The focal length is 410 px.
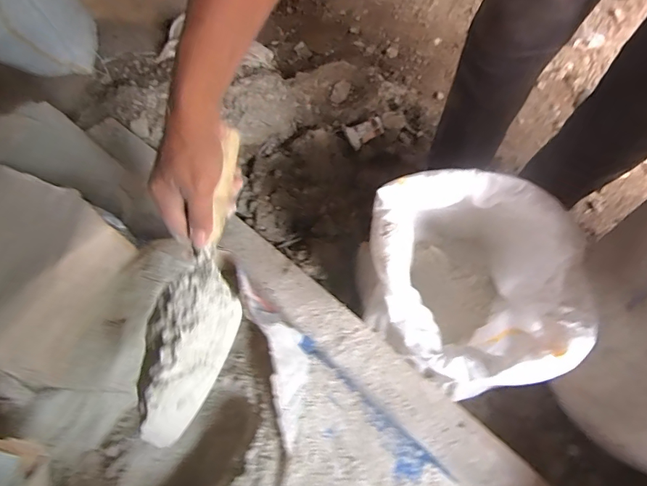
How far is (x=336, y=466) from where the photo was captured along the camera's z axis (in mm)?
496

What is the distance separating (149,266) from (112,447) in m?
0.232

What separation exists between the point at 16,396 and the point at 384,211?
481 millimetres

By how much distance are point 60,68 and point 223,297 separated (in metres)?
0.973

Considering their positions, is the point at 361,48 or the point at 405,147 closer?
the point at 405,147

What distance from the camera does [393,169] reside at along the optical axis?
926 mm

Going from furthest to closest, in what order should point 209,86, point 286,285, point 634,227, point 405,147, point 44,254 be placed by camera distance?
point 405,147 > point 286,285 > point 634,227 > point 44,254 > point 209,86

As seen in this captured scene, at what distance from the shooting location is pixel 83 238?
45.9 cm

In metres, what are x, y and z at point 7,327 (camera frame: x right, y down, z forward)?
(-0.323, 0.086, 0.423)

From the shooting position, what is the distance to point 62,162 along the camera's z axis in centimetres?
70.3

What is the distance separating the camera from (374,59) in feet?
3.632

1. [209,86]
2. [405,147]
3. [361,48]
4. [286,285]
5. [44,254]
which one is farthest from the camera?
[361,48]

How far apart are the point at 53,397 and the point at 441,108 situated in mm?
958

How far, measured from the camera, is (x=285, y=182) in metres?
0.868

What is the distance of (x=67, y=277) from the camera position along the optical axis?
451mm

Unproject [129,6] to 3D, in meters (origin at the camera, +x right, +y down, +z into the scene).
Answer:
(-0.553, -0.673, 1.165)

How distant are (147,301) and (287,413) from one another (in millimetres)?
250

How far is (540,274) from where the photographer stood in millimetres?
520

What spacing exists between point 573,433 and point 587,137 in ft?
1.668

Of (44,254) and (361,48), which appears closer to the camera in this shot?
(44,254)

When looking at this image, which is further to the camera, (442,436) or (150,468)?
(442,436)

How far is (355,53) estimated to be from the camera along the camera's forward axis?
1.110 meters

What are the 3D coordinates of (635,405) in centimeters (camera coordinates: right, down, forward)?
(36.6, 18.9, 47.1)
